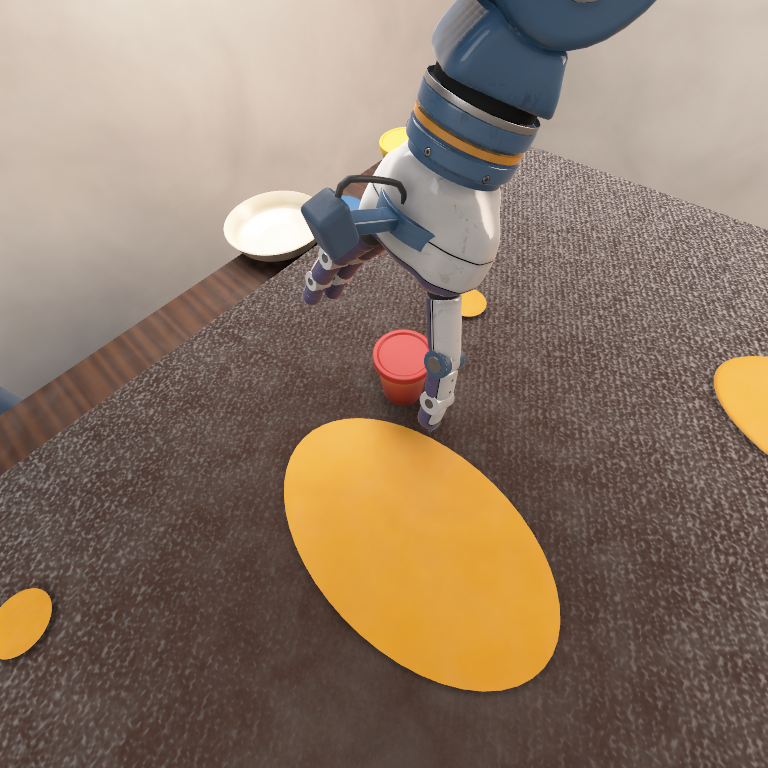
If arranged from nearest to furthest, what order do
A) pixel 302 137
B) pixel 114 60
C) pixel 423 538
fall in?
pixel 423 538, pixel 114 60, pixel 302 137

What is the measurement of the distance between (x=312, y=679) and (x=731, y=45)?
90.99 inches

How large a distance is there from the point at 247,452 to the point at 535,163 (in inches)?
29.56

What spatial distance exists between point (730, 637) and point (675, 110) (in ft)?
6.973

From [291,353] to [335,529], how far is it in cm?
24.0

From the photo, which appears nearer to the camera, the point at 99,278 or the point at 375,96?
the point at 99,278

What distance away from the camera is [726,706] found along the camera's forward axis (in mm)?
301

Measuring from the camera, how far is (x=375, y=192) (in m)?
0.207

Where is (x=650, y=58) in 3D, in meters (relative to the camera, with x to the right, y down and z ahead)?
(1.123, -1.371, 1.522)

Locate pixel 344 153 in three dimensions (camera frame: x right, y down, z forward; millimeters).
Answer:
(-162, -948, 1486)

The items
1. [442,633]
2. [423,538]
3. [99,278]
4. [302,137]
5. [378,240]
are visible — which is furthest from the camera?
[302,137]

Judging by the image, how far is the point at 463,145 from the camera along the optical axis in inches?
6.26

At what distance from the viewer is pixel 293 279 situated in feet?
1.865

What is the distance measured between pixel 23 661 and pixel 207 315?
44.6 cm

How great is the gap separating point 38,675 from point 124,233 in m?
1.079

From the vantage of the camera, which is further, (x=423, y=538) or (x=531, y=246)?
(x=531, y=246)

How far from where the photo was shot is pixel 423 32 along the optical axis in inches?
57.25

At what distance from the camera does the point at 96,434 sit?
44.2 centimetres

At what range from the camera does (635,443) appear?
41.8cm

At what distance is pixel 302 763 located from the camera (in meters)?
0.290

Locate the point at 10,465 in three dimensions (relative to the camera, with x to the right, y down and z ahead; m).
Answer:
(-0.479, 0.104, 0.463)

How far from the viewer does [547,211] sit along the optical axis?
0.638 meters
